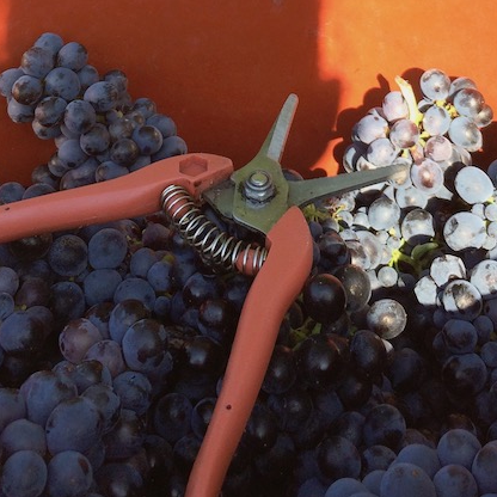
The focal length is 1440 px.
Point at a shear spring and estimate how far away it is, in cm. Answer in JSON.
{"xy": [209, 234], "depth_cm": 39.8}
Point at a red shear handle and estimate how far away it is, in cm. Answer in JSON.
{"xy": [50, 215], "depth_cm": 40.3}
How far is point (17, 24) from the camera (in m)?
0.46
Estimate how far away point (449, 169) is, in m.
0.47
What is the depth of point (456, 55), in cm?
49.0
